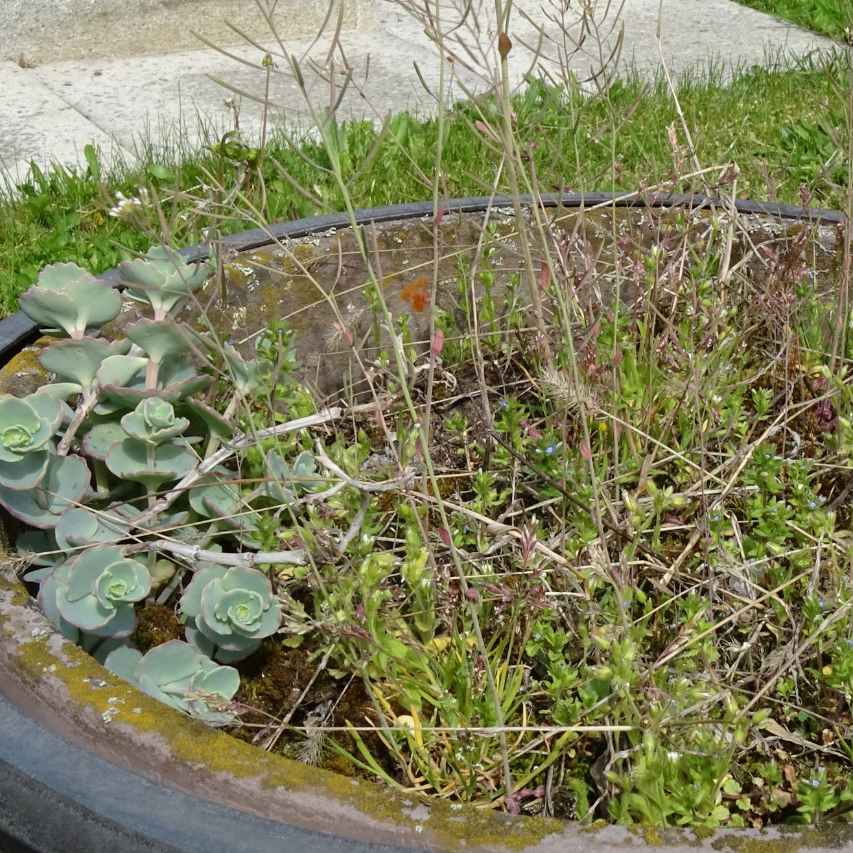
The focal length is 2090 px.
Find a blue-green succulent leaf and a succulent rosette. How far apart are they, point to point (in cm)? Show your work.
Blue-green succulent leaf: at (70, 300), depth ≈ 76.3 cm
Succulent rosette: at (177, 677), depth ≈ 72.1 cm
Offset across the image ≈ 14.2 cm
Depth offset = 76.3 - 72.1 = 4.2 cm
Distance = √(offset across the image² + depth offset²) = √(14.2² + 4.2²) = 14.8 cm
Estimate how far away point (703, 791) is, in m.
0.68
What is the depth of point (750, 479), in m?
0.83
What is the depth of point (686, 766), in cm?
69.1
